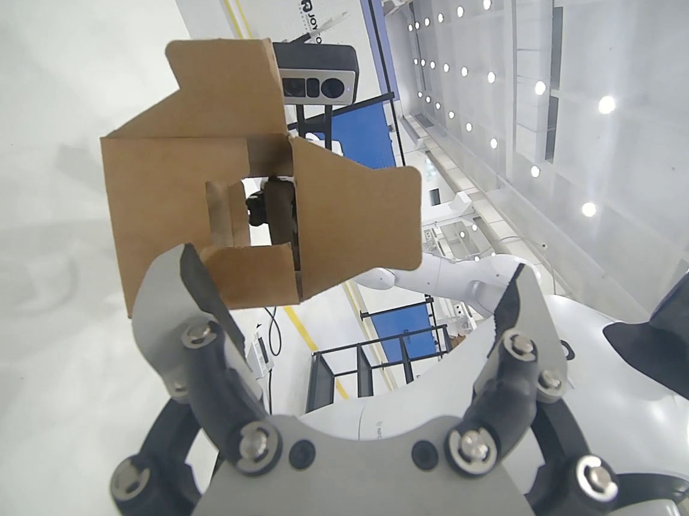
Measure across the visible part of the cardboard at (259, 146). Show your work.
Actual size ~ 10.9 cm
Endpoints: (252, 40), (270, 305)
Size in pixels = sqrt((270 - 252)**2 + (305 - 40)**2) = 266 px
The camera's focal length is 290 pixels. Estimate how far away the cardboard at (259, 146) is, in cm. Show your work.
Depth = focal length * actual size / size in pixels = 290 * 10.9 / 266 = 11.9 cm
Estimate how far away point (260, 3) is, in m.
2.33
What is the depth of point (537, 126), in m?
4.50
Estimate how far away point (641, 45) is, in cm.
264.4
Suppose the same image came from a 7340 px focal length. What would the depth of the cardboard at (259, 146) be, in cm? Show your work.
Depth = focal length * actual size / size in pixels = 7340 * 10.9 / 266 = 300.8 cm
